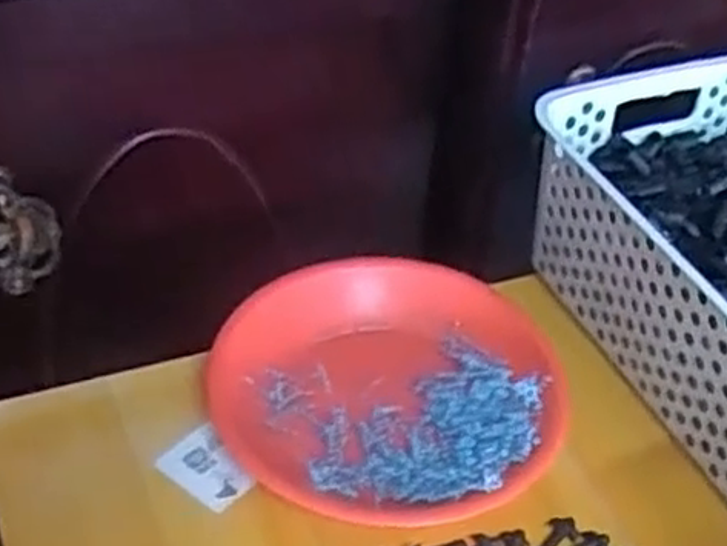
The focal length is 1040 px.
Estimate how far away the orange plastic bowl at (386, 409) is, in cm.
58.4
